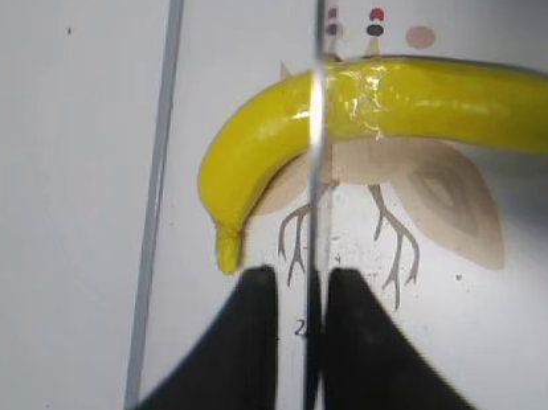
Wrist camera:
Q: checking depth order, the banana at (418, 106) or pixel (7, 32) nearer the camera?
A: banana at (418, 106)
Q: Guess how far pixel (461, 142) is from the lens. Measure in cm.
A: 26.7
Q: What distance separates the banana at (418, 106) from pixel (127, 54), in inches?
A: 6.5
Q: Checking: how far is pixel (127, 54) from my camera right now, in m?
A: 0.345
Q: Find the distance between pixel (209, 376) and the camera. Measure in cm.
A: 8.4
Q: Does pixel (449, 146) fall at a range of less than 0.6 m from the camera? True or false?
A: True
